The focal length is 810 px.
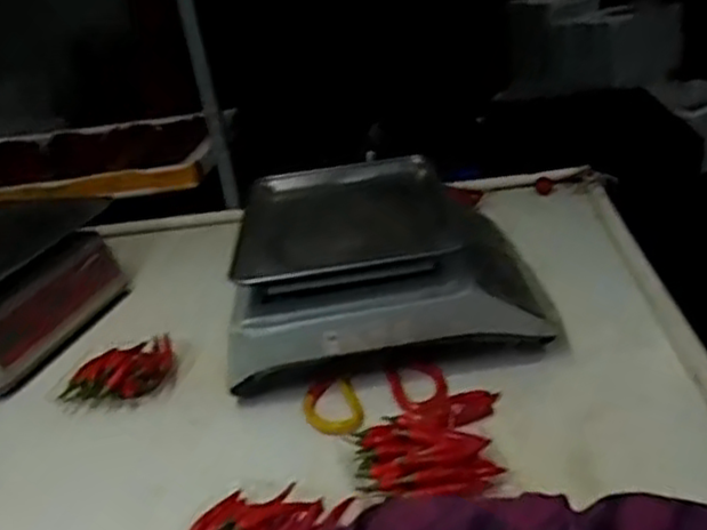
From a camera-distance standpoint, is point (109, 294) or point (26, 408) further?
point (109, 294)

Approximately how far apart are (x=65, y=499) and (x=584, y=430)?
508mm

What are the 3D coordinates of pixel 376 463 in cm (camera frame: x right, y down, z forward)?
(2.0, 17.0, 69.4)

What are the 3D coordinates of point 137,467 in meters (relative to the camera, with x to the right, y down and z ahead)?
(-0.213, 0.200, 0.803)

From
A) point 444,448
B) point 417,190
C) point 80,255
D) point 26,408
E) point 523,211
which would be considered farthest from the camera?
point 523,211

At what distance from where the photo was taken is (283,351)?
0.813 meters

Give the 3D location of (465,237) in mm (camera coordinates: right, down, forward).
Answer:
(134, -34, 972)

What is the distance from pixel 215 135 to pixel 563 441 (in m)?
0.907

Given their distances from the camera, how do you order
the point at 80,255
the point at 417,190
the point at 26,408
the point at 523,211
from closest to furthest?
1. the point at 26,408
2. the point at 417,190
3. the point at 80,255
4. the point at 523,211

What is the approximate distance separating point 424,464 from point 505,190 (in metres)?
0.741

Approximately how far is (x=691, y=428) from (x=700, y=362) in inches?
3.50

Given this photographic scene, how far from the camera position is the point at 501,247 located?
1027mm

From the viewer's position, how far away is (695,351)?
78.9 cm

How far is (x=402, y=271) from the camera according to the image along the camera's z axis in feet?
2.717

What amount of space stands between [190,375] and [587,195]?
2.289ft

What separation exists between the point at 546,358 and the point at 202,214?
0.800 meters

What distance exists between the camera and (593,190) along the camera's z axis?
4.162 feet

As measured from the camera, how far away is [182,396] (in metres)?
0.873

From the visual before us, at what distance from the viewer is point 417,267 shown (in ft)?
2.731

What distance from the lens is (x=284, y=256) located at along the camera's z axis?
2.894 ft

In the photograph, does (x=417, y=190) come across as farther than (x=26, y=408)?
Yes

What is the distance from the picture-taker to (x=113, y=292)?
3.928 ft

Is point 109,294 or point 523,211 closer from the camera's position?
point 109,294
